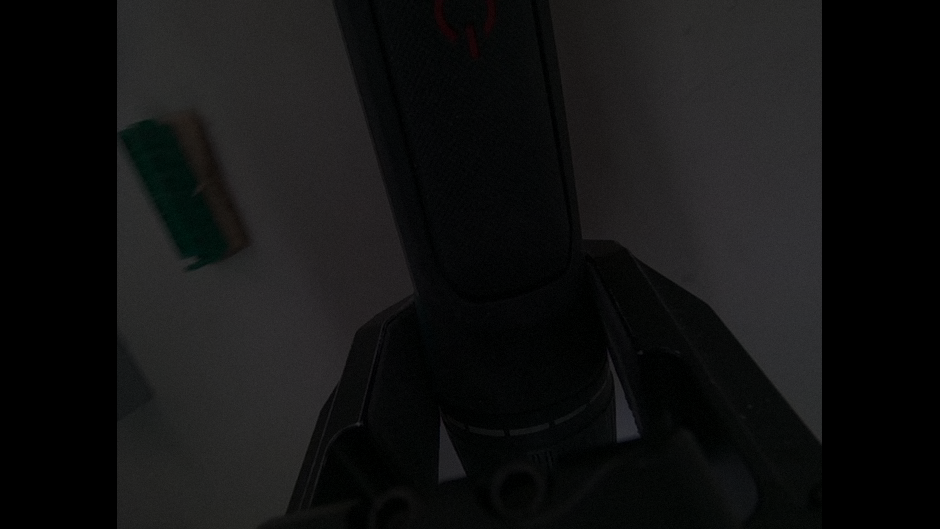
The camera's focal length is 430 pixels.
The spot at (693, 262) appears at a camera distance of 4.2 inches.
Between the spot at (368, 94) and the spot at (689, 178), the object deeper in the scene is the spot at (689, 178).
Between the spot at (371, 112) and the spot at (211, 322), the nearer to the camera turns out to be the spot at (371, 112).
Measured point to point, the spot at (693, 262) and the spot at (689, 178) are 0.8 inches apart.
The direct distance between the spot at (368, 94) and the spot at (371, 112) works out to 0.1 inches.
